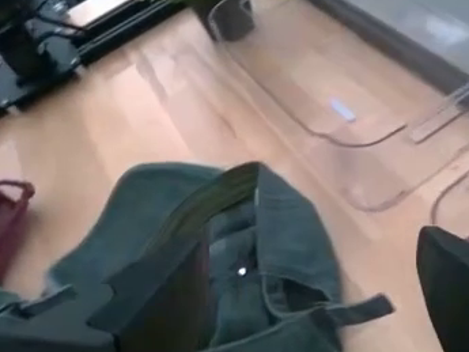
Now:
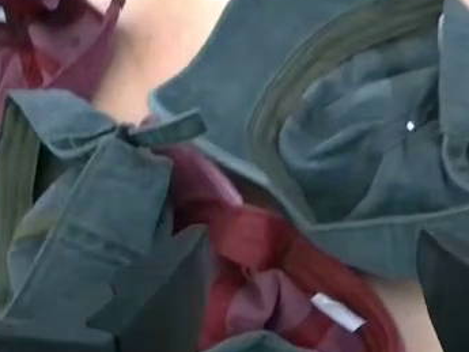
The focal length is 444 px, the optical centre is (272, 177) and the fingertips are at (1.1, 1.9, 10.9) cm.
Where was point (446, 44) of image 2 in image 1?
[260, 208]
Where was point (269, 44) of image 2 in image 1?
[144, 218]
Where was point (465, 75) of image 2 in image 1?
[276, 229]
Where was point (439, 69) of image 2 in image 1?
[256, 228]
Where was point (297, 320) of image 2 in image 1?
out of view
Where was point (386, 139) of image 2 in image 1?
[222, 285]
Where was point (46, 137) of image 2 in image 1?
out of view
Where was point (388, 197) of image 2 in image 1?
[226, 331]
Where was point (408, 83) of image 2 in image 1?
[238, 239]
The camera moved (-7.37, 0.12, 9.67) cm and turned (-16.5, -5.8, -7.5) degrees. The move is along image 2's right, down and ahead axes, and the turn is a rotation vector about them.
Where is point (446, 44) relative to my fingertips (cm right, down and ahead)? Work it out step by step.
Match in image 1: (260, 208)
Lens distortion: small
Without the rotation = (260, 208) rotated by (16.5, 5.8, 7.5) degrees = (310, 80)
Shift in x = 310 - 446 = -136 px
Pixels from centre = 310 - 272 = 38 px
Depth = (focal length · move right - pixels from centre · move ahead) / shift = (444 · (-7.37) - 38 · 9.67) / (-136) = (-3272.28 - 367.46) / (-136) = -3639.74 / (-136) = 26.8 cm
Right of the camera = (x - centre x) · depth / focal length = (446 - 272) · 26.8 / 444 = 10.5 cm
Down from the camera = (y - centre y) · depth / focal length = (44 - 177) · 26.8 / 444 = -8.0 cm
From the fingertips = (right, down, depth) - fingertips = (10.5, -8.0, 26.8) - (1.1, 1.9, 10.9) = (9.4, -9.9, 15.9) cm
Would the fingertips close on that exact spot? no
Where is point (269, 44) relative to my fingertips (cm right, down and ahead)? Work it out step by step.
Match in image 1: (144, 218)
Lens distortion: small
Without the rotation = (144, 218) rotated by (16.5, 5.8, 7.5) degrees = (194, 75)
Shift in x = 194 - 269 = -75 px
Pixels from centre = 194 - 272 = -78 px
Depth = (focal length · move right - pixels from centre · move ahead) / shift = (444 · (-7.37) - (-78) · 9.67) / (-75) = (-3272.28 - (-754.26)) / (-75) = -2518.02 / (-75) = 33.6 cm
Right of the camera = (x - centre x) · depth / focal length = (269 - 272) · 33.6 / 444 = -0.2 cm
Down from the camera = (y - centre y) · depth / focal length = (44 - 177) · 33.6 / 444 = -10.1 cm
From the fingertips = (right, down, depth) - fingertips = (-0.2, -10.1, 33.6) - (1.1, 1.9, 10.9) = (-1.3, -12.0, 22.7) cm
Would the fingertips close on that exact spot? no
